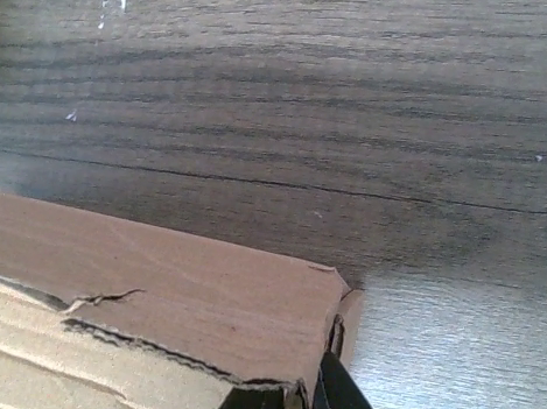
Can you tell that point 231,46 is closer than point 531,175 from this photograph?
No

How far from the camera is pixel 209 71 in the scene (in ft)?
0.701

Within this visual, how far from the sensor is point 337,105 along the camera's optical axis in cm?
19.8

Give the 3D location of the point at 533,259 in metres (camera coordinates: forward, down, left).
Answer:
(0.176, 0.022, -0.103)

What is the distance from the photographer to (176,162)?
0.216 meters

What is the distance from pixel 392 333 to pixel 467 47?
12.3cm

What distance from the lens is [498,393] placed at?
17.7cm

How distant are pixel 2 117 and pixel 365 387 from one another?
225 millimetres

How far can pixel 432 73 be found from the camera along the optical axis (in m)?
0.188

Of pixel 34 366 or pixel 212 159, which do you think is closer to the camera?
pixel 34 366

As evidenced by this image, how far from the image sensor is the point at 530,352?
0.175 metres

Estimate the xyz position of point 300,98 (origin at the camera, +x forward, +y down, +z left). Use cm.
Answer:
(20.2, -4.7, -1.2)

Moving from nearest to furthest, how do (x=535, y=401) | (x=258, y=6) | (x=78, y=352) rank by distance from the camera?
(x=78, y=352) < (x=535, y=401) < (x=258, y=6)

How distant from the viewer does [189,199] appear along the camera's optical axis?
0.701 ft

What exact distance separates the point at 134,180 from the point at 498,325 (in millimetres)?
174

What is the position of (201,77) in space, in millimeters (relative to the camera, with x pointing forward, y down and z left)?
(215, -59, 34)

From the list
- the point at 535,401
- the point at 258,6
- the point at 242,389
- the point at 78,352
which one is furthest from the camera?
the point at 258,6

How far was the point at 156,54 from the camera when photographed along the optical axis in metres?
0.221

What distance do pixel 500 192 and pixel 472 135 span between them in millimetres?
26

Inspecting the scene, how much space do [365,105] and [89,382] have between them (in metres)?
0.146

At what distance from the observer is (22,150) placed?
0.238 meters

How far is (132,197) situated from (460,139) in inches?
5.94

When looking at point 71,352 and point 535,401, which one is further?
point 535,401
